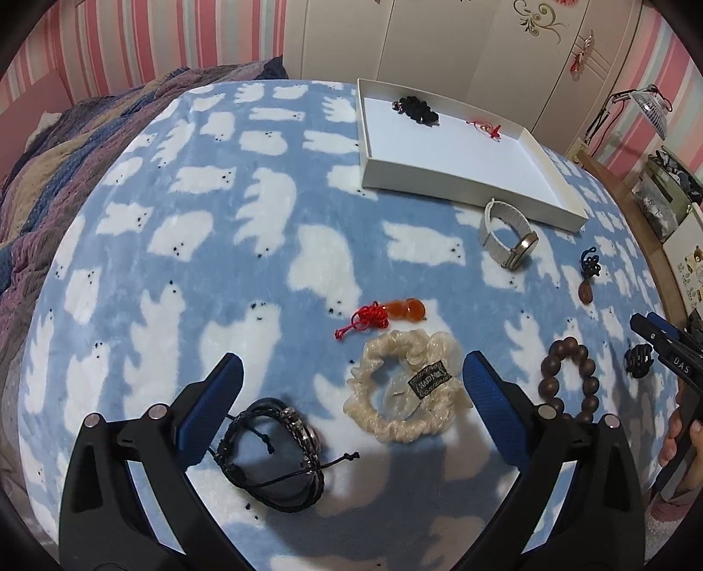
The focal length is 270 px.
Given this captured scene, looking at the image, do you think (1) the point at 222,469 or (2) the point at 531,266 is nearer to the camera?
(1) the point at 222,469

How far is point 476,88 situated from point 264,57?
1283 millimetres

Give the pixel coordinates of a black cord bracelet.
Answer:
(275, 457)

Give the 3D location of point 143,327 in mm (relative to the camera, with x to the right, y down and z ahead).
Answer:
(-150, 34, 153)

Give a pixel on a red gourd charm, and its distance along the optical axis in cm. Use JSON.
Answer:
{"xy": [382, 316], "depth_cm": 17.8}

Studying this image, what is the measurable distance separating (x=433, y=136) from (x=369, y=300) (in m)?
0.28

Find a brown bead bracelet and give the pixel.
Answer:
(569, 378)

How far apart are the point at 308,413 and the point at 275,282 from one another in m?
0.09

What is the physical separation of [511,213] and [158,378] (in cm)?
35.4

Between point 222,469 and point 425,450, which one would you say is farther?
point 425,450

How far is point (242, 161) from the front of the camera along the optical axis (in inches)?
9.79

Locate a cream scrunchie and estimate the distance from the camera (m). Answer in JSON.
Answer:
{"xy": [402, 387], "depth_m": 0.158}

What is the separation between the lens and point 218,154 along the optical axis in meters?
0.25

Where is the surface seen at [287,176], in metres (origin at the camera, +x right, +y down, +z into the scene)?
(-0.062, -0.101, 0.245)

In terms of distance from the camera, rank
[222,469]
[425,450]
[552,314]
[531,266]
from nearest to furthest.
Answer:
[222,469]
[425,450]
[552,314]
[531,266]

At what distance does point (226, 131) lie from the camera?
0.902ft

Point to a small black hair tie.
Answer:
[639, 360]

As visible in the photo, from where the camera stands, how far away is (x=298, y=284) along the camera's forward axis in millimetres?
192

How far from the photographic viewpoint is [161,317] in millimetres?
160

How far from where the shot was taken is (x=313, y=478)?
0.13 metres

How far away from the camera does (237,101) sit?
31.9 centimetres

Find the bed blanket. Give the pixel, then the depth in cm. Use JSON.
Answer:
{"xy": [176, 272], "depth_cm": 17.9}

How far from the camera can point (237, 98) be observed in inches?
12.79
